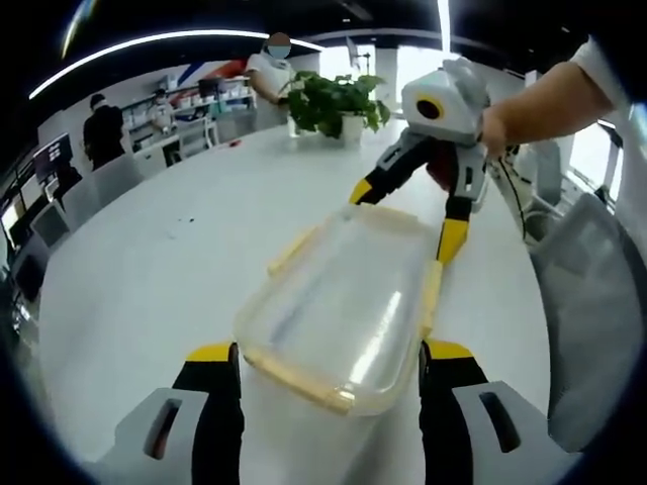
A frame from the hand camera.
**Question:** What's the depth to pixel column 204, row 363? Round it.
**Answer:** 7 centimetres

**Question:** depth from camera for pixel column 233, row 150
Round it.
**Answer:** 77 centimetres

**Question:** What is the distance between pixel column 315, row 90 and pixel column 335, row 65, measured point to point? Round it.
**Answer:** 579 centimetres

